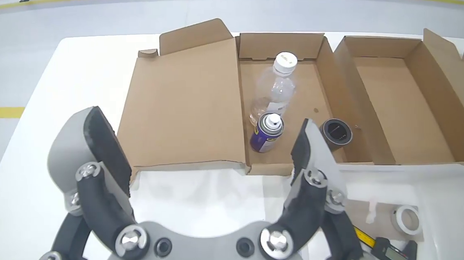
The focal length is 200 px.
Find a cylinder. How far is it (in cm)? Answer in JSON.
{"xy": [337, 132], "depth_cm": 34.9}
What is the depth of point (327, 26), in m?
1.78
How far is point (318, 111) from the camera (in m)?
0.43
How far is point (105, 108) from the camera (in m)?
0.47
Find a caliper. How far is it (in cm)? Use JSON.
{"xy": [390, 249], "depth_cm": 28.7}
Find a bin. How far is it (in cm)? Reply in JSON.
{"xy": [396, 179], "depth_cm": 35.5}
